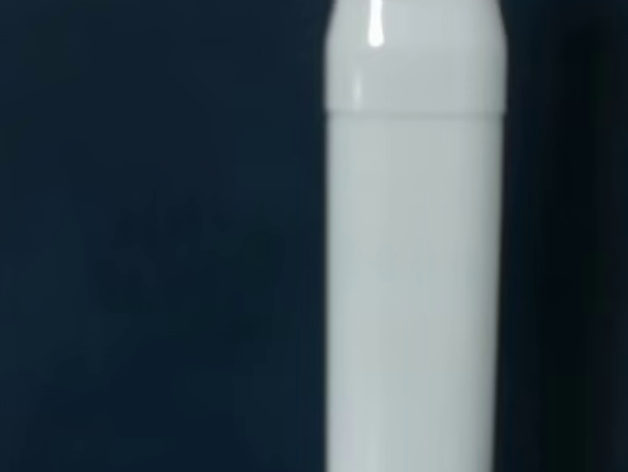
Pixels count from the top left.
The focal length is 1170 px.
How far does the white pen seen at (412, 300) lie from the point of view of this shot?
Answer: Around 10 cm.
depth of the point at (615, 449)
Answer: Estimated at 17 cm.
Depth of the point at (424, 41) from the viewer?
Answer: That's 10 cm.
